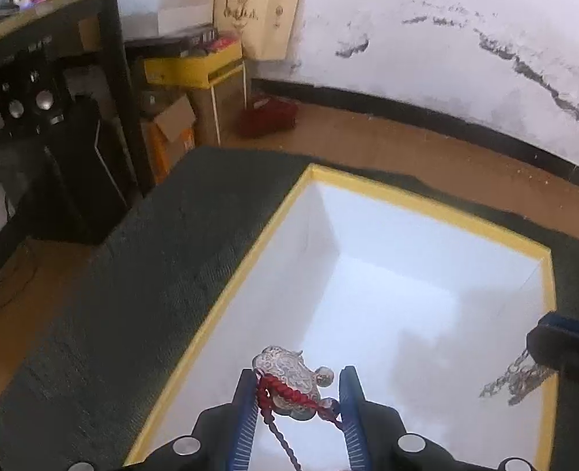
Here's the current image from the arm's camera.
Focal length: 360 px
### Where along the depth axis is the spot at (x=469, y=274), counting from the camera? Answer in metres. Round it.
About 0.32 m

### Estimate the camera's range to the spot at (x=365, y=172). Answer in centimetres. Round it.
About 51 cm

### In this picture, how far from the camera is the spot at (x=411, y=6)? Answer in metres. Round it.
About 1.15 m

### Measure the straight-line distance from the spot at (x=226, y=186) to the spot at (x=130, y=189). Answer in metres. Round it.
About 0.75 m

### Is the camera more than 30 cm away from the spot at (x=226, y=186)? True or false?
True

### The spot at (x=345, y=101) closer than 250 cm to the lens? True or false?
True

